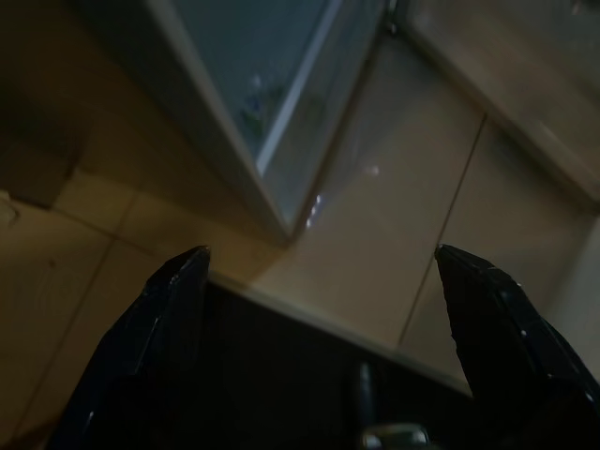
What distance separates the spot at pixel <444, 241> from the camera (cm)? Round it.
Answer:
Roughly 74 cm from the viewpoint.
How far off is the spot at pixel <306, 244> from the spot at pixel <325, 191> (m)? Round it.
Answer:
Somewhere around 0.12 m.
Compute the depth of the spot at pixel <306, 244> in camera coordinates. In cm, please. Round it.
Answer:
Depth: 76 cm.
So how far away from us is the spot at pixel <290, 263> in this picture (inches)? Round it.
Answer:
Roughly 30 in from the viewpoint.
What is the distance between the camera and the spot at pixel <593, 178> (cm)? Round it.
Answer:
Roughly 66 cm from the viewpoint.
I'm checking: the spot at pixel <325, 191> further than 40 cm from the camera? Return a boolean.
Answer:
True
